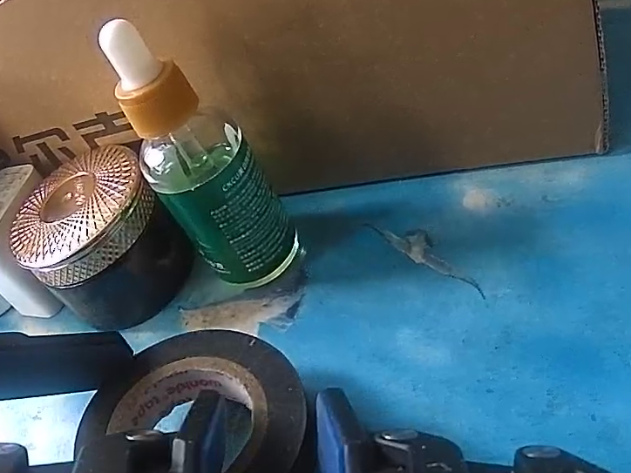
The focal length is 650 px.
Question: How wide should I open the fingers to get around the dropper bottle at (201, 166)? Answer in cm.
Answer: 3.1

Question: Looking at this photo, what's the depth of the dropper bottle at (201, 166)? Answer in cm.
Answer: 18.9

